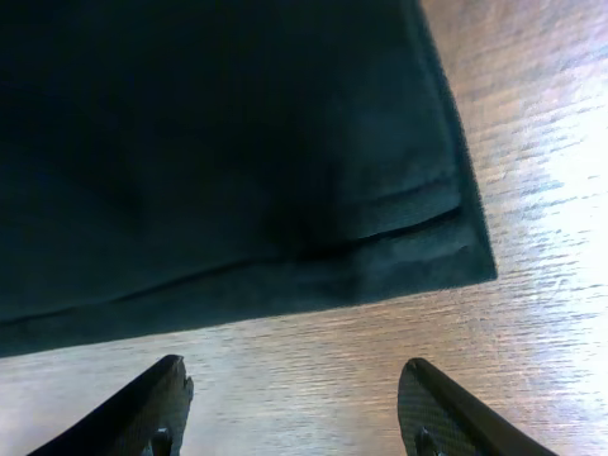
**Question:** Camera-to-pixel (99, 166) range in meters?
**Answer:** 0.119 metres

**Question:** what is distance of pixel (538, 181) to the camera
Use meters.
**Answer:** 0.101 metres

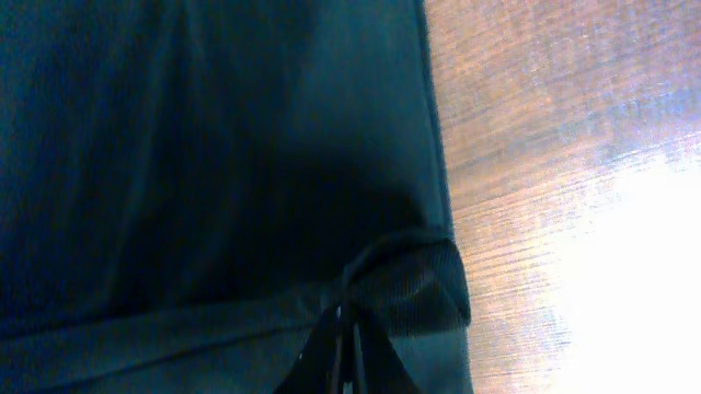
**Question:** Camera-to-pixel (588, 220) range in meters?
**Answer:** 0.114 metres

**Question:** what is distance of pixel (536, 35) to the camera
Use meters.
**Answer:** 0.112 metres

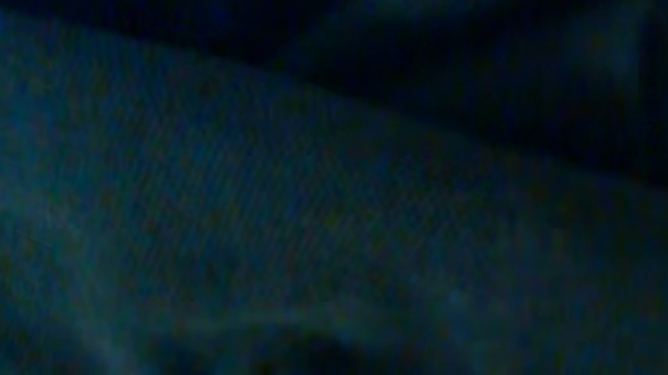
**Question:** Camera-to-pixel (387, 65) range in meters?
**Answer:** 0.079 metres

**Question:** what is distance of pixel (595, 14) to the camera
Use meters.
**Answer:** 0.069 metres

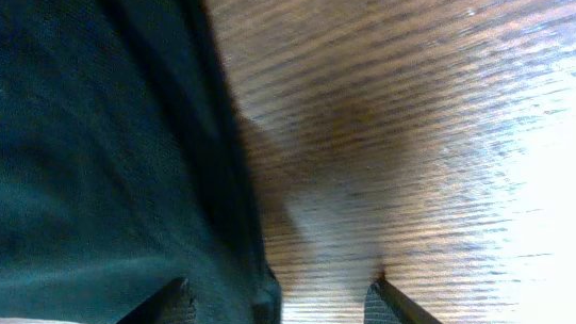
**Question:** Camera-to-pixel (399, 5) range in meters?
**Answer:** 0.066 metres

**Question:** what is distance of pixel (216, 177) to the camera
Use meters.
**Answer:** 0.090 metres

